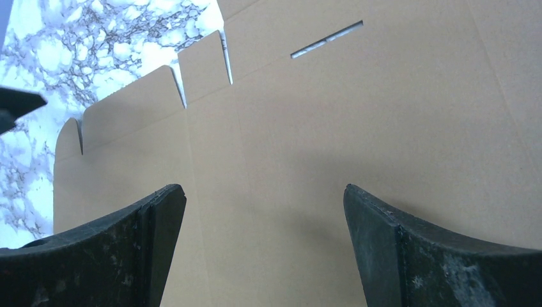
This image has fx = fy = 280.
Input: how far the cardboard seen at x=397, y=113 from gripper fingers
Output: I estimate 0.108 m.
